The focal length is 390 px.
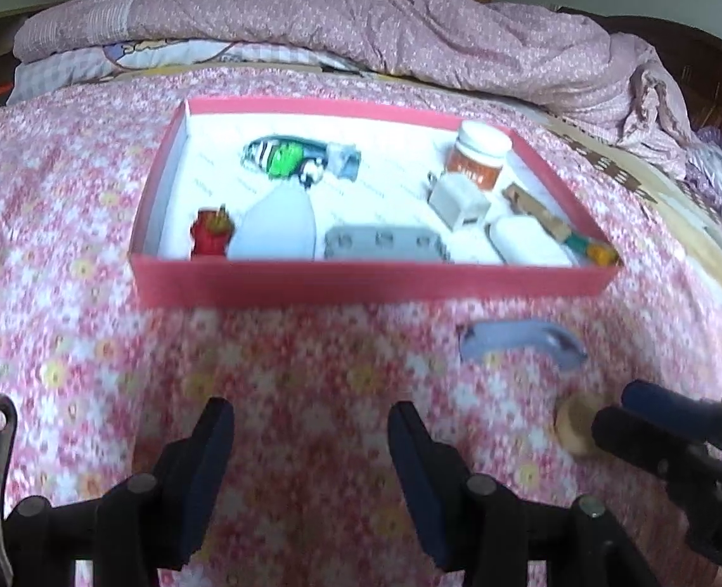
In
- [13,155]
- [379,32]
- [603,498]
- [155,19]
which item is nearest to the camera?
[603,498]

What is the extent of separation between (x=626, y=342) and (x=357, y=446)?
198mm

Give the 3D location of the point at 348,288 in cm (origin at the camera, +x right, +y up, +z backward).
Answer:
(-0.6, 0.2, -17.4)

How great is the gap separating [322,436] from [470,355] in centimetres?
8.3

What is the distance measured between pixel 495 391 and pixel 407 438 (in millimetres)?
90

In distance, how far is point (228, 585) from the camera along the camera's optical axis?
0.097m

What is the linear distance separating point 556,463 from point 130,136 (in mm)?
363

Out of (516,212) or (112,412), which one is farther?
(516,212)

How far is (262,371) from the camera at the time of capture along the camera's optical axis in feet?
0.503

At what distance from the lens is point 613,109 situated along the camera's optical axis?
28.87 inches

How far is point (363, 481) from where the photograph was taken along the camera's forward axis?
0.133m

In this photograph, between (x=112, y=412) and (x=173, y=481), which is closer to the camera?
(x=173, y=481)

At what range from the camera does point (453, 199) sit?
230 millimetres

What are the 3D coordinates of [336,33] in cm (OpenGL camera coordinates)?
(-3.0, 49.9, -62.4)

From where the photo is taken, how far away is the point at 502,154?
258 millimetres

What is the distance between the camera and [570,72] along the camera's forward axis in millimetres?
599

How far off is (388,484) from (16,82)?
99.8cm

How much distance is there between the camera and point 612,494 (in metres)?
0.147

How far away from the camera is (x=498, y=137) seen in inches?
10.16

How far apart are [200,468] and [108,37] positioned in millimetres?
822

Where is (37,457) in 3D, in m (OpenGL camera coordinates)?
(-0.124, -0.064, -0.102)

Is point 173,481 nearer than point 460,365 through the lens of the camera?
Yes

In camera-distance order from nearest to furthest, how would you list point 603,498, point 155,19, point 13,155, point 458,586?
point 458,586 → point 603,498 → point 13,155 → point 155,19
